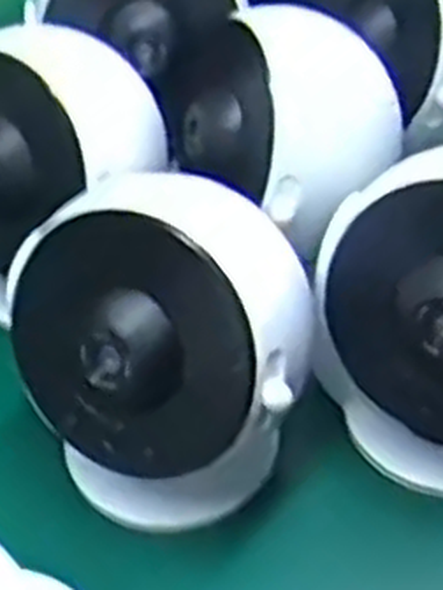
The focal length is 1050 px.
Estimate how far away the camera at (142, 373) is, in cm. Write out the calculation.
Endpoints: (160, 172), (160, 531)
Actual size ≈ 13.1 cm
Size in the image = 531 - 172 = 359 px
Depth = focal length * actual size / size in the image = 1050 * 13.1 / 359 = 38.3 cm
